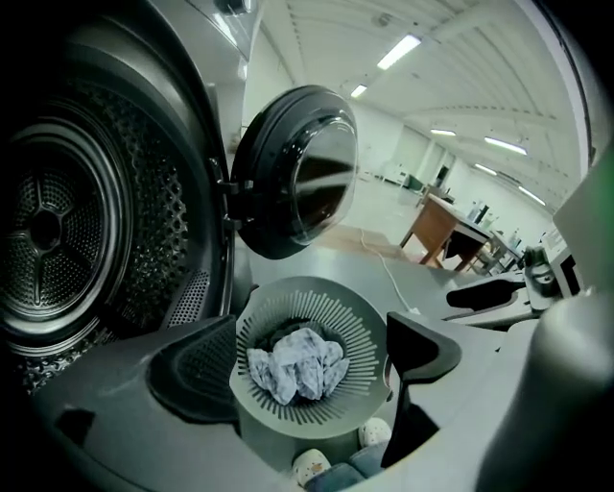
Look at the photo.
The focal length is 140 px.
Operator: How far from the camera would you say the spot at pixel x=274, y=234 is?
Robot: The camera is 0.315 meters from the spot at pixel x=274, y=234.
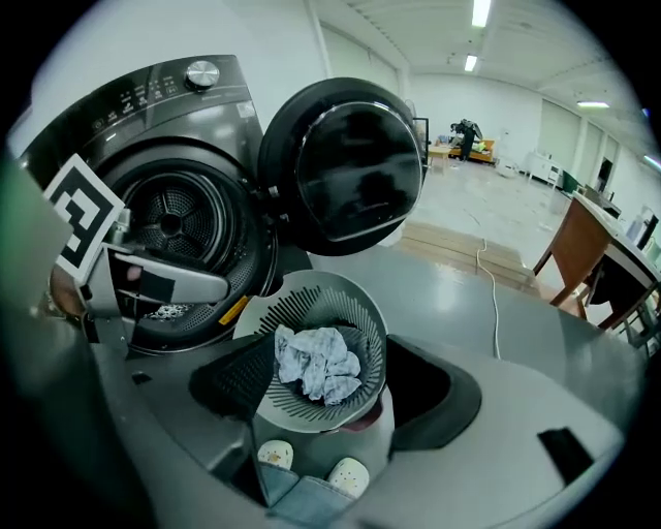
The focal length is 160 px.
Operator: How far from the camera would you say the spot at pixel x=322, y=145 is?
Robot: The camera is 0.264 meters from the spot at pixel x=322, y=145.
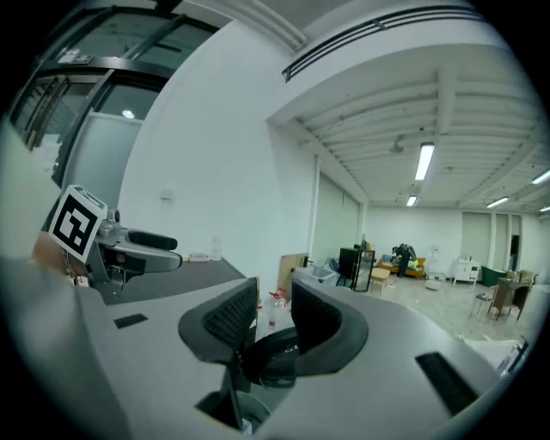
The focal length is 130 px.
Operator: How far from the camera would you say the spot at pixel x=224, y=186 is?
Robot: The camera is 1.176 meters from the spot at pixel x=224, y=186.
